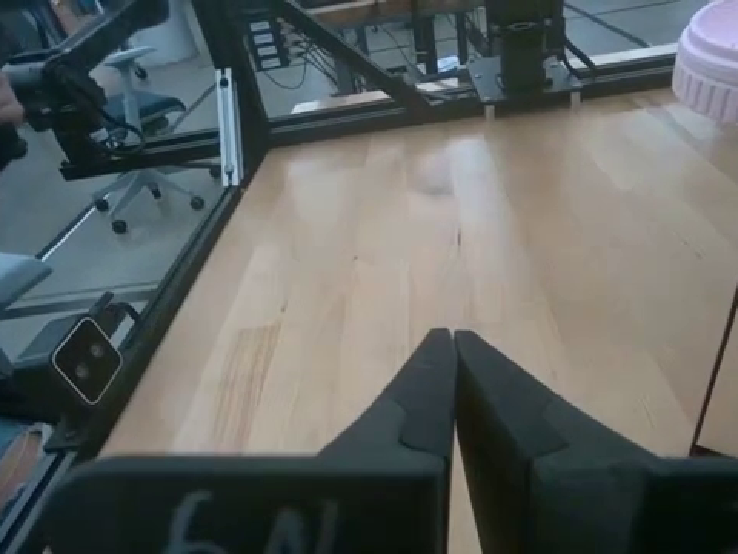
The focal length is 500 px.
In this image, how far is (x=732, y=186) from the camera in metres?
0.40

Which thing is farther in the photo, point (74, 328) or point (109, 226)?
point (109, 226)

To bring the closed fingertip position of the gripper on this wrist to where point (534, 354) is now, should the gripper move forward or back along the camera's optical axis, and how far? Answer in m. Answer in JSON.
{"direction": "forward", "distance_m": 0.189}

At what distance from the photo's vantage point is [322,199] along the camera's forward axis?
0.53m

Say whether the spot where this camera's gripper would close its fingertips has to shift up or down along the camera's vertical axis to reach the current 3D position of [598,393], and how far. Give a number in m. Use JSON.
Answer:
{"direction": "down", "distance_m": 0.045}

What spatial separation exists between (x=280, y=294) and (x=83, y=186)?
3.58 meters

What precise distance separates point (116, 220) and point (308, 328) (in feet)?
9.47

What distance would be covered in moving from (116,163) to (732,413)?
762mm

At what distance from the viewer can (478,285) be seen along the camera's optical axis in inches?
14.20

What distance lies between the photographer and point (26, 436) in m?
0.32

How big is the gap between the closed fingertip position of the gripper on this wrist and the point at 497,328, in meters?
0.22

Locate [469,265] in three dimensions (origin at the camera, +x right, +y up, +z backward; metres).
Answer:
(0.078, 0.009, -0.384)

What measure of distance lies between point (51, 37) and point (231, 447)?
0.65 m

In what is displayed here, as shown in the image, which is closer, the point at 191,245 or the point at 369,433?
the point at 369,433

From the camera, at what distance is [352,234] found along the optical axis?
459mm

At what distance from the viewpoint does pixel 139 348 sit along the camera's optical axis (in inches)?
14.62

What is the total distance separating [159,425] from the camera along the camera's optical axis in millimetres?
318

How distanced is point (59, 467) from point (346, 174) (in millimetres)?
382

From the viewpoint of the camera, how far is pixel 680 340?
0.28 meters

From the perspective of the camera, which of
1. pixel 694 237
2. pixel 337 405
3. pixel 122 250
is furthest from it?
pixel 122 250

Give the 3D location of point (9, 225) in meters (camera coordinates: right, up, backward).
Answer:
(-2.105, 0.304, -3.117)

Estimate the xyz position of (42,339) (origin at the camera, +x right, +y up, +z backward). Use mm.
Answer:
(-193, -37, -314)

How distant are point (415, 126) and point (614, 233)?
341 millimetres

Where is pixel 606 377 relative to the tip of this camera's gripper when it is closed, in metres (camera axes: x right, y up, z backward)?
(0.114, -0.039, -0.164)

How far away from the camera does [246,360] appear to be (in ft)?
1.15

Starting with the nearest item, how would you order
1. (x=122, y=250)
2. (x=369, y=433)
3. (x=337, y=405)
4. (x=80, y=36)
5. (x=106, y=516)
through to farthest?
(x=106, y=516) → (x=369, y=433) → (x=337, y=405) → (x=80, y=36) → (x=122, y=250)
